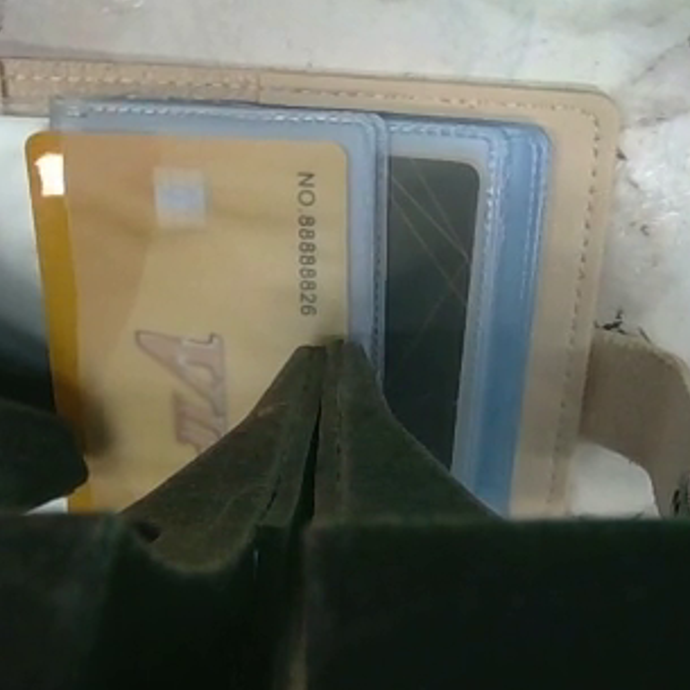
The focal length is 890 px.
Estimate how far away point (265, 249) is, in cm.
14.8
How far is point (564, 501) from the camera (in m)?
0.17
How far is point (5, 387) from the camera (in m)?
0.16
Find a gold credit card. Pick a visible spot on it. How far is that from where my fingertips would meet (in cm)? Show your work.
Where the fingertips would meet: at (326, 366), depth ≈ 14.9 cm
Gold credit card: at (193, 254), depth ≈ 15.0 cm
Forward = object depth - fingertip depth = 15.0 - 14.9 = 0.1 cm
Right of the fingertips ≈ -2.3 cm
Down from the fingertips ≈ -1.9 cm
Straight-line distance = sqrt(forward^2 + right^2 + down^2) = sqrt(0.1^2 + (-2.3)^2 + (-1.9)^2) = 3.0 cm
